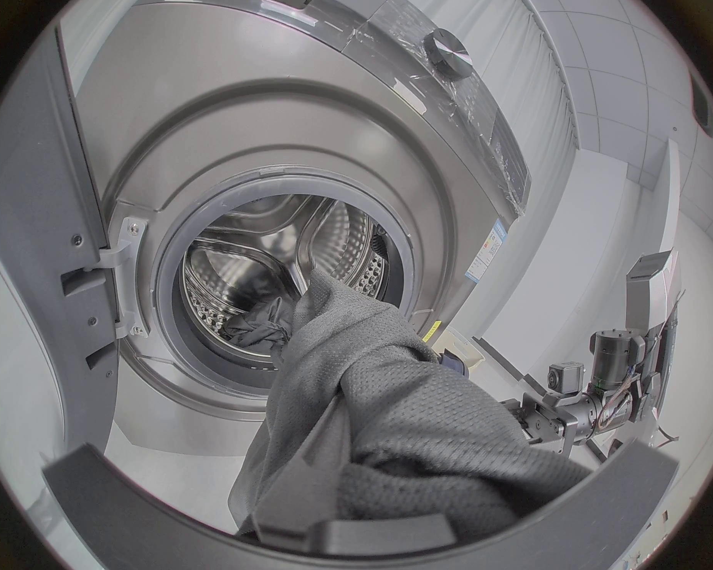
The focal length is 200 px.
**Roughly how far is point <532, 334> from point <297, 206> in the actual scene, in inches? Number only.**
99.2

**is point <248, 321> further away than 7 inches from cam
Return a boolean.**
True

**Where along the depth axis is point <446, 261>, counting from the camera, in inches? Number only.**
11.0

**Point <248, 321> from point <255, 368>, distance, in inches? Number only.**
6.0

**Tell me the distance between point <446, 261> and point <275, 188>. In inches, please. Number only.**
9.6

